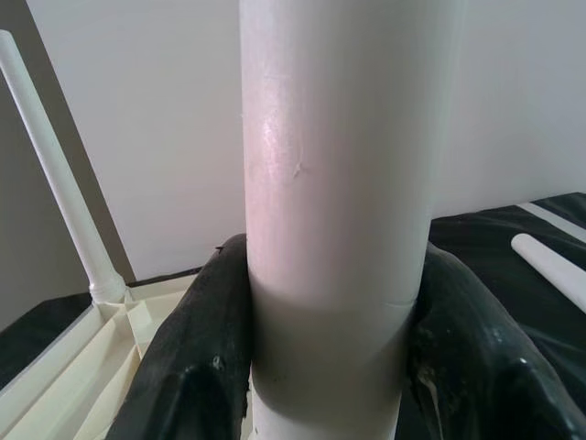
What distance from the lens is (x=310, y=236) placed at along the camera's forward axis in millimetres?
61

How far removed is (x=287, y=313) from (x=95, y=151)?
0.625 metres

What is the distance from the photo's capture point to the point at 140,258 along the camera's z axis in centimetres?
63.8

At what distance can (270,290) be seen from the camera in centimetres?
6.8

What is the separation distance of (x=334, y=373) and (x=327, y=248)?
25 millimetres

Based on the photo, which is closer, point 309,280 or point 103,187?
point 309,280

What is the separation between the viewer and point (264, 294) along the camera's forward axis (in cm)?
6.9

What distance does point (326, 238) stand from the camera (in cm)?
6.0

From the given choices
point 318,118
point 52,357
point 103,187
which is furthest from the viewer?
point 103,187

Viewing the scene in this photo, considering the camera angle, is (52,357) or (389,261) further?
(52,357)

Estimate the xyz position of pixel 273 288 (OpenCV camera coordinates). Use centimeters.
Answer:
(-0.4, 1.3, 6.7)

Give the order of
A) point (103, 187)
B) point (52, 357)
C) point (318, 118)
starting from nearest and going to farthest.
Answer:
1. point (318, 118)
2. point (52, 357)
3. point (103, 187)

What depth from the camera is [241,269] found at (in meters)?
0.074

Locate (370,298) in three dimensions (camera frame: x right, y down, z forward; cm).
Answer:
(1.3, 1.4, 6.3)

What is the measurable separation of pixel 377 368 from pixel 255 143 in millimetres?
47

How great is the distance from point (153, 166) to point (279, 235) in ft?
1.883

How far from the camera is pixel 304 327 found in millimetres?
66

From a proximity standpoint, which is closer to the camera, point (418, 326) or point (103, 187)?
point (418, 326)

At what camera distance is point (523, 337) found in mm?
58

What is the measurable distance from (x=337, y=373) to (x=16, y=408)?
0.437 meters

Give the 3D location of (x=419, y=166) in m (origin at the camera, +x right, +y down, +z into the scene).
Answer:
(0.020, -0.008, 0.060)

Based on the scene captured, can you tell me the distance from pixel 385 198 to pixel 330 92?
0.72 inches

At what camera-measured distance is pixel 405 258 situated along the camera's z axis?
0.209ft
